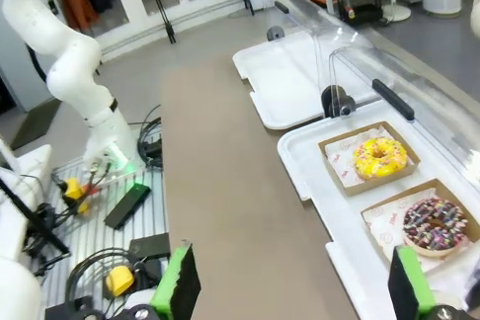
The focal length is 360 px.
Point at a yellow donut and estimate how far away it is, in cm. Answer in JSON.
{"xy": [380, 157], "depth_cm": 59.9}
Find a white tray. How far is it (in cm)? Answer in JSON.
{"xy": [362, 272], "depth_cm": 47.0}
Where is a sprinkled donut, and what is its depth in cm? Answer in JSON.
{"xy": [436, 222], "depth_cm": 46.2}
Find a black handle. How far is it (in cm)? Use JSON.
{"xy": [380, 88], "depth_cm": 45.5}
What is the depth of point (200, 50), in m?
3.339
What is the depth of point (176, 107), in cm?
95.6
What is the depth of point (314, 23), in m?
0.702
